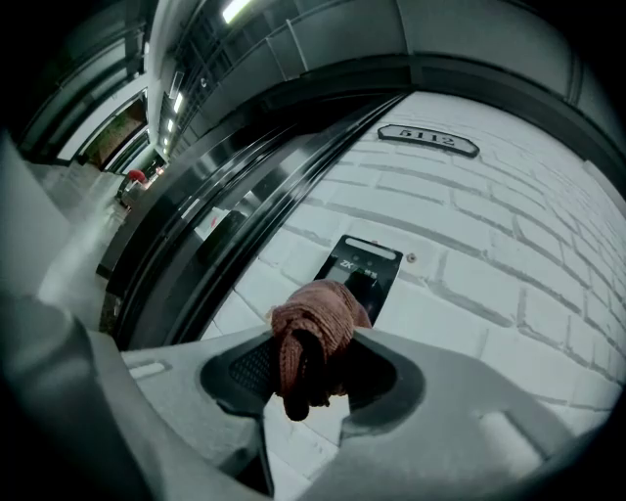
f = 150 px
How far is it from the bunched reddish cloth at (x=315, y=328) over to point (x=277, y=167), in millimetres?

Roughly 312 mm

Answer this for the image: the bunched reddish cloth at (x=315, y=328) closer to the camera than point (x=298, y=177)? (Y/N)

Y

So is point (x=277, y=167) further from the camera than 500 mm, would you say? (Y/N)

N

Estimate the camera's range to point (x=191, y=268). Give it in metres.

Roughly 0.20 m

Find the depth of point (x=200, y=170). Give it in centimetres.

Roughly 148 cm

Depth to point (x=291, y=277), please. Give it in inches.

Roughly 7 in

